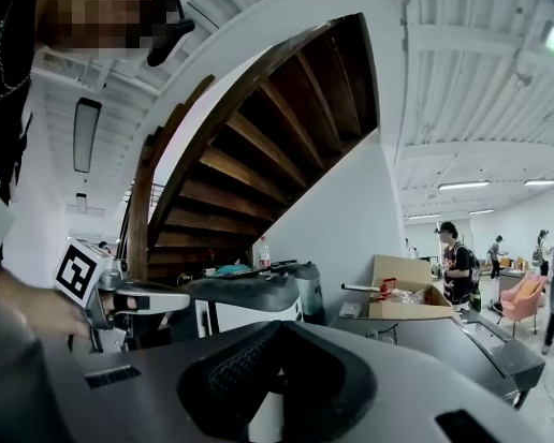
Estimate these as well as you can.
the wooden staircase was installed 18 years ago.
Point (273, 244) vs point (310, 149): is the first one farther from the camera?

Yes

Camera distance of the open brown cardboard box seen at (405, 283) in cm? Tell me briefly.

I'd estimate 116 centimeters.

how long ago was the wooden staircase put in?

18 years ago

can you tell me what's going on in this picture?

it's a wide view of a bright indoor workspace with a curved wooden staircase, a cluttered grey table, a pink chair and a few people standing in the background.

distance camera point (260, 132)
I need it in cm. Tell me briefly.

It's about 111 centimeters away.

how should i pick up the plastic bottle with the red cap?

grip it gently around the middle and keep it upright so it doesn't tip or get crushed.

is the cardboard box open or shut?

it's open

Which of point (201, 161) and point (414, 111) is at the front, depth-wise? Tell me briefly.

Point (201, 161) is closer.

